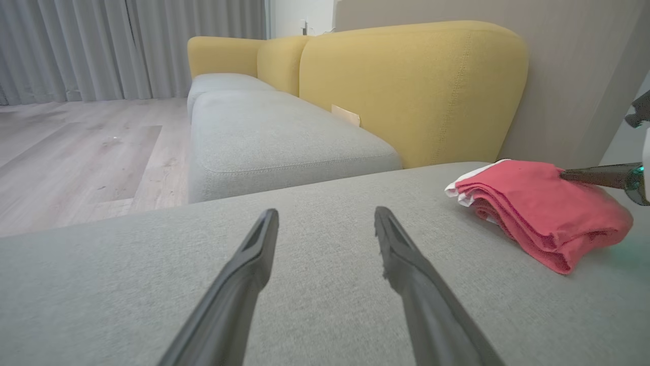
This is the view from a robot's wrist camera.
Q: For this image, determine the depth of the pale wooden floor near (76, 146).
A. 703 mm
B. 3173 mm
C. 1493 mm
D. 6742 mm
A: C
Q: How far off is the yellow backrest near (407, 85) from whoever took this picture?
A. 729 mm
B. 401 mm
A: A
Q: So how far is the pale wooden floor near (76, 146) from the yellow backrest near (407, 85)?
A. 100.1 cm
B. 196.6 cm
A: B
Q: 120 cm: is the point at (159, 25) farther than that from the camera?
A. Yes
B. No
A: A
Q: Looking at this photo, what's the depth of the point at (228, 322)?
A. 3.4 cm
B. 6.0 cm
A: B
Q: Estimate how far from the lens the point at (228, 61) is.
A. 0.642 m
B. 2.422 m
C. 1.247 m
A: B
